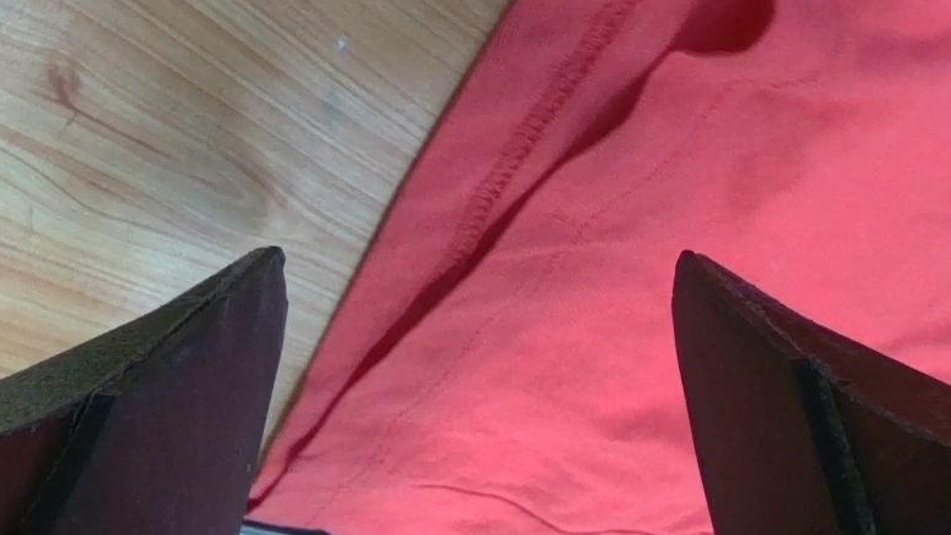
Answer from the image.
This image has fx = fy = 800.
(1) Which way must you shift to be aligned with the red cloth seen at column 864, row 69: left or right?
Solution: right
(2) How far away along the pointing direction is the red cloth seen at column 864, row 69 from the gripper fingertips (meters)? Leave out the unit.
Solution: 0.049
